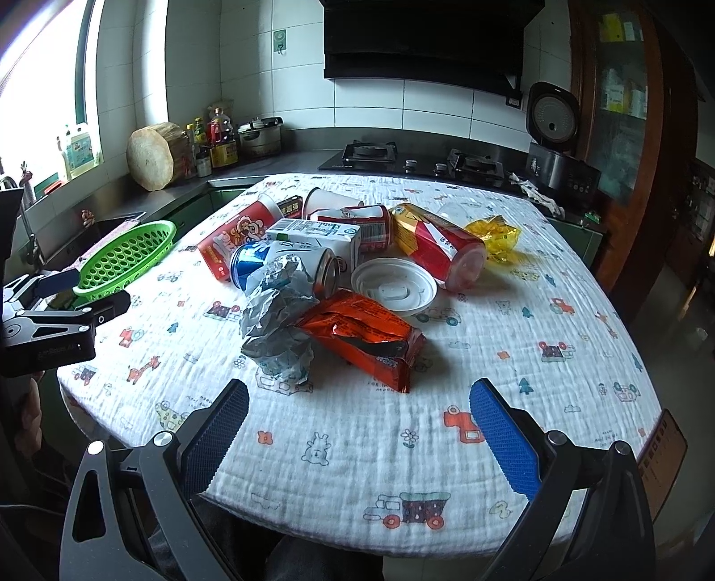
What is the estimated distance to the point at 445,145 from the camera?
109.9 centimetres

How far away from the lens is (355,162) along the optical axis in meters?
0.942

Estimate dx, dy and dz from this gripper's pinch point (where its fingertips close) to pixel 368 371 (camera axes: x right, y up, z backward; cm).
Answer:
(0.8, -1.8, -9.0)

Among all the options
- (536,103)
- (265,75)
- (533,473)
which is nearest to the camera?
(533,473)

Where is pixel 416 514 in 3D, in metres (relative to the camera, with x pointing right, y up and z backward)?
(0.040, -0.139, -0.141)

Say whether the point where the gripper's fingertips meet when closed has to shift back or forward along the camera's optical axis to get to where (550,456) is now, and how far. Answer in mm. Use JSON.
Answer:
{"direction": "back", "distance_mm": 74}

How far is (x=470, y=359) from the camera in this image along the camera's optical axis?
0.242 m

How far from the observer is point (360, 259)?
370 millimetres

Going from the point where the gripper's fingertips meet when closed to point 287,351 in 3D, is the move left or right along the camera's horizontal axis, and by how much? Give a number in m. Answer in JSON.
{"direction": "left", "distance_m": 0.056}

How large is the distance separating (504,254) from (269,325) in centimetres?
34.5

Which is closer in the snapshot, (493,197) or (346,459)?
(346,459)

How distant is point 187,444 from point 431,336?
0.239 metres

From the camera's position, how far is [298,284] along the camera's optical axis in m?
0.229

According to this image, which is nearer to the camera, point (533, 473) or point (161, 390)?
point (533, 473)

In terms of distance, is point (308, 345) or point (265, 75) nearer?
point (308, 345)

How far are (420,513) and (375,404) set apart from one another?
95mm

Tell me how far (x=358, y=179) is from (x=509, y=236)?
46.9 centimetres

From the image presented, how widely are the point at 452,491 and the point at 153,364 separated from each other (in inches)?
11.85

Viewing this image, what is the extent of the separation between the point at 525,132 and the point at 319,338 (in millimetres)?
1416

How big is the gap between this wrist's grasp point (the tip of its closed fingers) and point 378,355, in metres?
0.079

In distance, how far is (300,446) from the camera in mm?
181

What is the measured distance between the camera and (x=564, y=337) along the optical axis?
0.840ft

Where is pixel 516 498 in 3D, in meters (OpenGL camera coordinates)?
(0.117, -0.141, -0.138)

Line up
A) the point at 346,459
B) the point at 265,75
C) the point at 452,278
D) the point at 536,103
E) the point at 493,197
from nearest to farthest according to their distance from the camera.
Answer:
the point at 346,459, the point at 452,278, the point at 493,197, the point at 536,103, the point at 265,75

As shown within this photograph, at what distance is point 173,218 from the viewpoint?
74.3 centimetres

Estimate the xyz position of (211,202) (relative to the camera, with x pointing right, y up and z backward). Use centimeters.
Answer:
(-57.5, 40.3, -92.6)

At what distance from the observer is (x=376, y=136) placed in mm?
1136
